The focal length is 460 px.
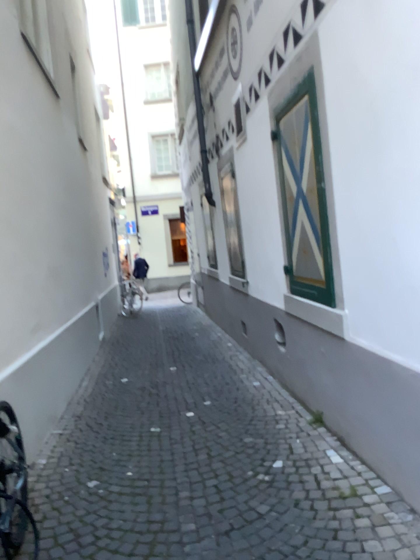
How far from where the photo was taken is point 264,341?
4.93 metres

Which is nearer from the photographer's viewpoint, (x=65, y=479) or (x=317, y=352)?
(x=65, y=479)

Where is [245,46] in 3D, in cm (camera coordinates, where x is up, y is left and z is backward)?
(217, -34, -442)

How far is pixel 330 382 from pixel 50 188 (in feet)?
10.8

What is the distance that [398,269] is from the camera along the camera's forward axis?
214 centimetres

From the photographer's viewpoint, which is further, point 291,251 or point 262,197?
point 262,197

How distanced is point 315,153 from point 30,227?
2.34 m

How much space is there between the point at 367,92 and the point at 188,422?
2.75 metres

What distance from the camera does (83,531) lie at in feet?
7.72

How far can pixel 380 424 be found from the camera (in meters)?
2.45

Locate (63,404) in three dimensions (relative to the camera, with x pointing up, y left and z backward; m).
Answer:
(-1.18, 1.31, -4.19)

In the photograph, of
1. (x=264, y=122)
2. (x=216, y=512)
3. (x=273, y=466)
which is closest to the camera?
(x=216, y=512)

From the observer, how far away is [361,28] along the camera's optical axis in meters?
2.17

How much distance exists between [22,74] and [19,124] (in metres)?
0.58

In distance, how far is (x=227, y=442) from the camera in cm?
330

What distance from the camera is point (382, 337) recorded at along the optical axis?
7.83ft

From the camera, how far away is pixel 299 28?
115 inches

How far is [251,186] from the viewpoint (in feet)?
15.7

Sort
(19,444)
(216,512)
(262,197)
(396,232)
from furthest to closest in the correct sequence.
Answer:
1. (262,197)
2. (216,512)
3. (396,232)
4. (19,444)

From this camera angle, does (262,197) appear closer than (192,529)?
No

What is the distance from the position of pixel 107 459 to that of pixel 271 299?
2.00 metres

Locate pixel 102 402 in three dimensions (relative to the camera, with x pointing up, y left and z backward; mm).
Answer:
(-1225, 1011, -4422)

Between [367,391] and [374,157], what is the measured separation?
1.26m
